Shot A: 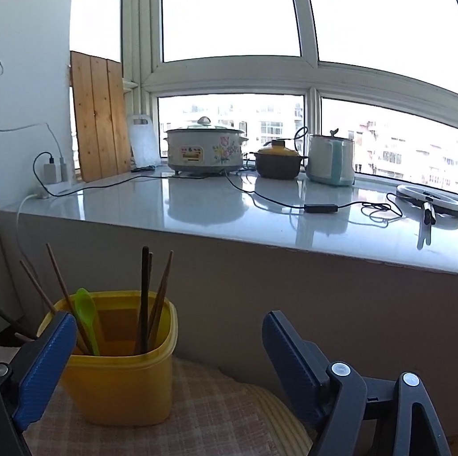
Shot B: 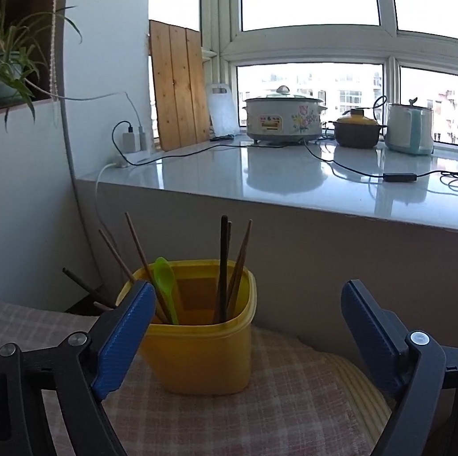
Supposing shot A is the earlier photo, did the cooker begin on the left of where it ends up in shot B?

Yes.

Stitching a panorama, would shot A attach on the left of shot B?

No.

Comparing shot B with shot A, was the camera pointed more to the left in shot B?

Yes.

